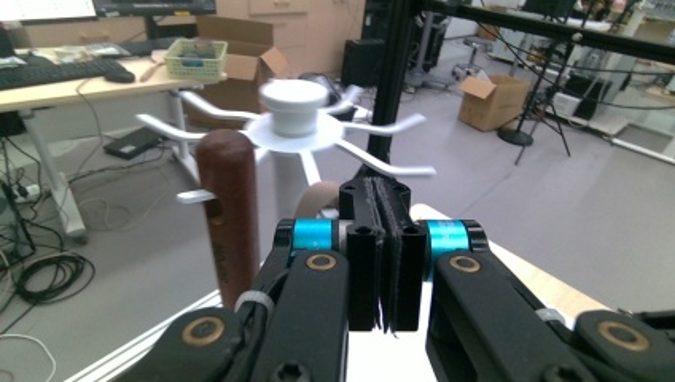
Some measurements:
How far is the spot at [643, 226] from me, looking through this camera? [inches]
The camera is separated from the spot at [643, 226] by 77.3 inches.

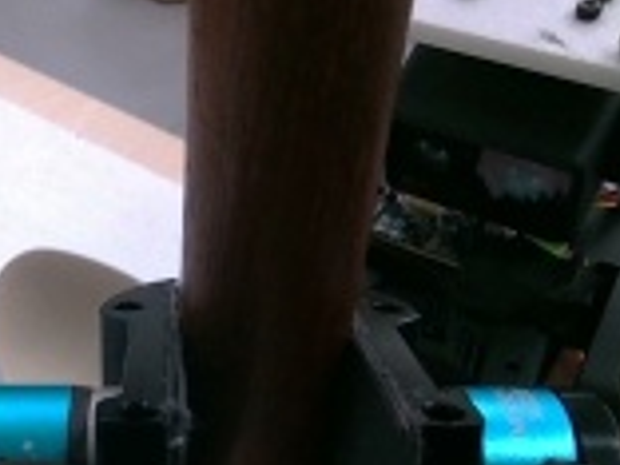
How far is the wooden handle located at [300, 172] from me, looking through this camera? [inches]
The camera is separated from the wooden handle located at [300, 172] by 3.2 inches.

